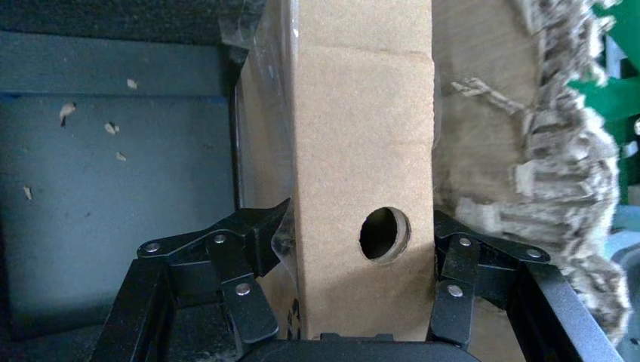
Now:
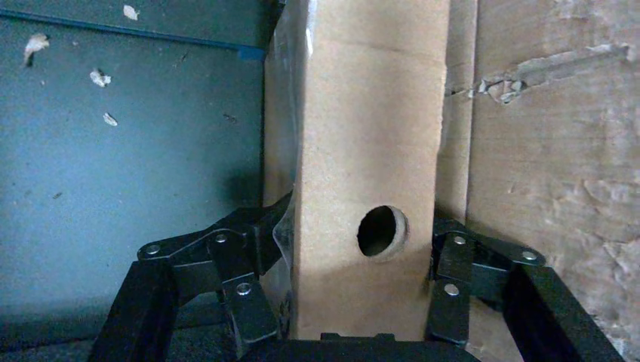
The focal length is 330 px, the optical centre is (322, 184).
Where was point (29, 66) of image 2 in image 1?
[63, 125]
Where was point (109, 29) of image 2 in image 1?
[117, 95]
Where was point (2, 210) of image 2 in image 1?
[50, 229]
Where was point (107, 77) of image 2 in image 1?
[116, 127]
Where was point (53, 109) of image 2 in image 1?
[80, 154]
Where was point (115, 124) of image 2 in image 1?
[125, 159]
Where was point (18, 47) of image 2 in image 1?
[55, 113]
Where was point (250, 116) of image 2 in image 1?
[223, 144]
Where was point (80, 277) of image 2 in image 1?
[107, 274]
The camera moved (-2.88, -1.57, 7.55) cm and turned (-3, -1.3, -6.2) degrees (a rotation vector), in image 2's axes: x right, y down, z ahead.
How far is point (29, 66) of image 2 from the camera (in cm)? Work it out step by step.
In image 1: (63, 125)
Lens distortion: small
Corrected for the turn = (63, 125) rotated by (3, 1.3, 6.2) degrees = (80, 81)
Disparity in x = 80 - 29 = 51 px
Pixels from centre = 80 - 322 = -242 px
Depth = (focal length * move right - pixels from centre * move ahead) / disparity = (330 * (-2.88) - (-242) * 7.55) / 51 = (-950.4 - (-1827.1)) / 51 = 876.7 / 51 = 17.2 cm
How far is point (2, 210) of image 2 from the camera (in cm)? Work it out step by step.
In image 1: (50, 229)
Lens distortion: small
Corrected for the turn = (50, 229) rotated by (3, 1.3, 6.2) degrees = (61, 182)
Disparity in x = 61 - 2 = 59 px
Pixels from centre = 61 - 322 = -261 px
Depth = (focal length * move right - pixels from centre * move ahead) / disparity = (330 * (-2.88) - (-261) * 7.55) / 59 = (-950.4 - (-1970.55)) / 59 = 1020.15 / 59 = 17.3 cm
